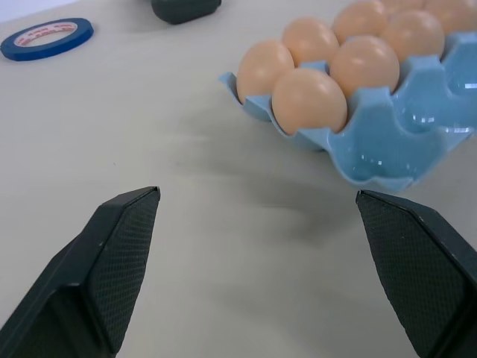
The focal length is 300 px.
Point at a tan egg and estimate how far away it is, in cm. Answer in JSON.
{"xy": [365, 63], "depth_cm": 14.9}
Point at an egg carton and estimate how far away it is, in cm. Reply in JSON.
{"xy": [398, 136], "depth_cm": 13.8}
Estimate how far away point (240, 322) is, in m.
0.106
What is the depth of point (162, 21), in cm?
38.6
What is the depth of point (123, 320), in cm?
7.1
